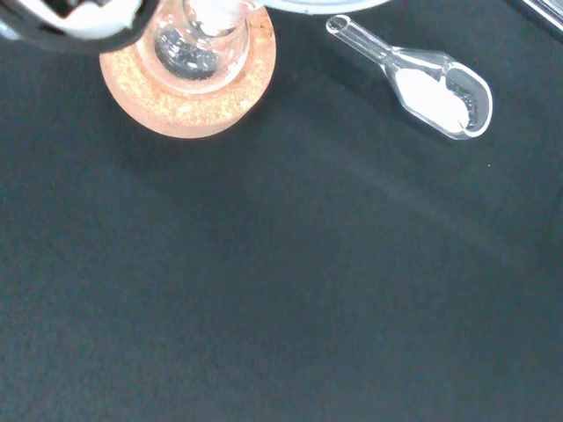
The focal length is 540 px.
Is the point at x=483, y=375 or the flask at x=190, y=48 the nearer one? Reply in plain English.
Of the point at x=483, y=375 and the flask at x=190, y=48, the shallower in depth is the flask at x=190, y=48.
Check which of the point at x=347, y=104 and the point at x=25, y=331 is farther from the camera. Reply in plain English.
Of the point at x=347, y=104 and the point at x=25, y=331, the one farther from the camera is the point at x=347, y=104.
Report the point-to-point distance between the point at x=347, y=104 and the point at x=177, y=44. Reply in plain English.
Between the point at x=347, y=104 and the point at x=177, y=44, the distance is 10cm.
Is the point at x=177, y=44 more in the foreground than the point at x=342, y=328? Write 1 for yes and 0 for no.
1
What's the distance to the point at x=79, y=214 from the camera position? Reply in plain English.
The distance from the camera to the point at x=79, y=214 is 25cm.
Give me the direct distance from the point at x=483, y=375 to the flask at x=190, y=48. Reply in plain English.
From the point at x=483, y=375 to the flask at x=190, y=48 it is 24cm.
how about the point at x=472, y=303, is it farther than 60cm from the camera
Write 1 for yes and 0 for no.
0
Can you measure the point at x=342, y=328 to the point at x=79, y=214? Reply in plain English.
The 3D distance between the point at x=342, y=328 and the point at x=79, y=214 comes to 14cm.
